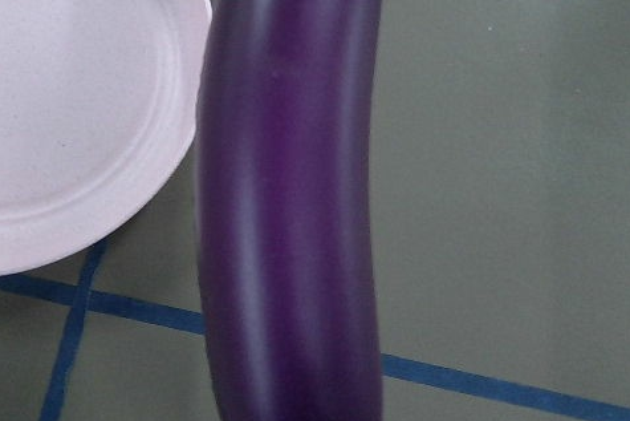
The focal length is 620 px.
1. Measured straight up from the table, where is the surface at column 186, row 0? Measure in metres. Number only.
0.032
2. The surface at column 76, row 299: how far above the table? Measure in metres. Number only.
0.000
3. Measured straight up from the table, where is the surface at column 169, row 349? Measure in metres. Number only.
0.000
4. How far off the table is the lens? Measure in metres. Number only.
0.319
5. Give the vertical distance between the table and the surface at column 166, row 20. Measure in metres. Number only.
0.021
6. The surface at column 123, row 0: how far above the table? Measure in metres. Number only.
0.017
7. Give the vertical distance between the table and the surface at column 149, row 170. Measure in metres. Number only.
0.023
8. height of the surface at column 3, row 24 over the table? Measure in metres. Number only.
0.016
